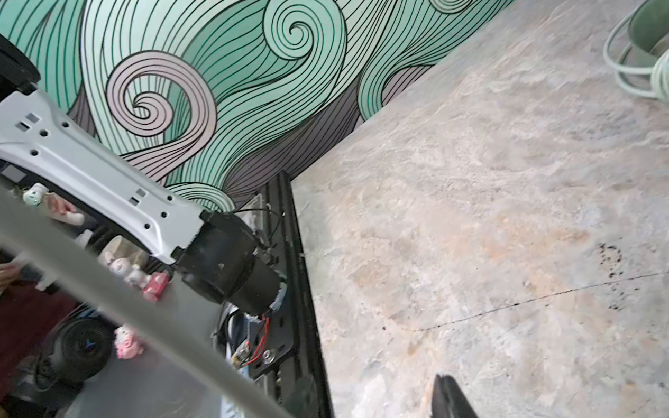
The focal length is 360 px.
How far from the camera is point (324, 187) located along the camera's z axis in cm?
62.9

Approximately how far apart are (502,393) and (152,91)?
0.67 m

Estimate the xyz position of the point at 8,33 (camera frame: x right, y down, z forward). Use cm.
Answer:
(-48.0, -24.8, 57.9)

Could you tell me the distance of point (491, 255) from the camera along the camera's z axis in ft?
1.15

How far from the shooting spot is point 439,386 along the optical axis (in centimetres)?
8.9

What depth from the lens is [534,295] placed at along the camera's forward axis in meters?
0.30

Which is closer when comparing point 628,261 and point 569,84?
point 628,261

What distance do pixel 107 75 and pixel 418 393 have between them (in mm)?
655

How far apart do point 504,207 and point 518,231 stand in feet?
0.11

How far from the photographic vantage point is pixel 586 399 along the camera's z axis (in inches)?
9.38

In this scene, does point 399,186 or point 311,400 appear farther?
point 399,186

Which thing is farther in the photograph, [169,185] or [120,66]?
[169,185]

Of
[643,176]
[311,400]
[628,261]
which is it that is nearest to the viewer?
[311,400]

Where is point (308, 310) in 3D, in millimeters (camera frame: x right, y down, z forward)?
(-30, 122, 473)

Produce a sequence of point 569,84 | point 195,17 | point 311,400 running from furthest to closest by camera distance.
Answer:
1. point 195,17
2. point 569,84
3. point 311,400

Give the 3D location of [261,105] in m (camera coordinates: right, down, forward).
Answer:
(-0.135, -0.189, 0.699)

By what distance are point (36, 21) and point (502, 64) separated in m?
0.71

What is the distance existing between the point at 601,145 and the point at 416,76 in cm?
43.7

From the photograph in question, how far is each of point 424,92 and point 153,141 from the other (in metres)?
0.51

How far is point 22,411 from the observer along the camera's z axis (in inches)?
28.38

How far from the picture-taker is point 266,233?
64.8 cm

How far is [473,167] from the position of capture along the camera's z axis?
1.429ft

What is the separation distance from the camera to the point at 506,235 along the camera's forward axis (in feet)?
1.15
